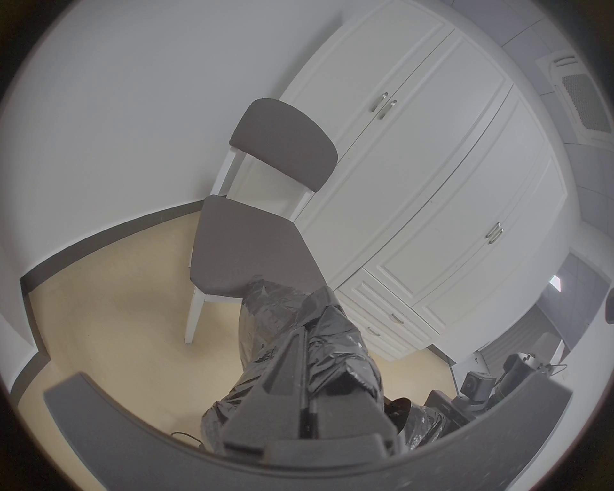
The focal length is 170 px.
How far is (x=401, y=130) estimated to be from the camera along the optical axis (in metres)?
0.514

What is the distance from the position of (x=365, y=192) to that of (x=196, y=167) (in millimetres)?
845

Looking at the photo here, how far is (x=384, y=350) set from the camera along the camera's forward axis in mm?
920

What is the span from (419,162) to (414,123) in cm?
16.3

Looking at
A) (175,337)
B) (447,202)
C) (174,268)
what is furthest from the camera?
(174,268)

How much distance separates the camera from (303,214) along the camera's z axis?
0.759 metres

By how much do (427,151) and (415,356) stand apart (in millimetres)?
1480

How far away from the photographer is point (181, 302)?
0.618 m

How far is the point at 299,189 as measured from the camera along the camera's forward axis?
698mm

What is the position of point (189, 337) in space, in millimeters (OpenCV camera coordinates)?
(-436, 338, 485)

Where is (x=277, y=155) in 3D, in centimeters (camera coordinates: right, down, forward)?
(-10.3, -31.6, 53.0)

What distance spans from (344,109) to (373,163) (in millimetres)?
241

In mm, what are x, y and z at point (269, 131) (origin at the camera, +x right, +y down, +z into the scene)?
(-126, -383, 479)

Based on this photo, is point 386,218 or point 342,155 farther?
point 386,218

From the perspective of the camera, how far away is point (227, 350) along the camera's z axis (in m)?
0.583

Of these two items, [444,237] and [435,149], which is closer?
[435,149]

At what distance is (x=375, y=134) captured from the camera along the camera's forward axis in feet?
1.777

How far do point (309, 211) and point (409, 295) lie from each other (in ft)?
2.687

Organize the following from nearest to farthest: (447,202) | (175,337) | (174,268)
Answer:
(175,337) → (447,202) → (174,268)

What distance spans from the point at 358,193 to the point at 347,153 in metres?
0.177

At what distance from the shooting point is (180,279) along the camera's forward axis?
0.694 metres

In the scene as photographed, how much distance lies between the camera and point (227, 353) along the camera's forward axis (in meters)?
0.574
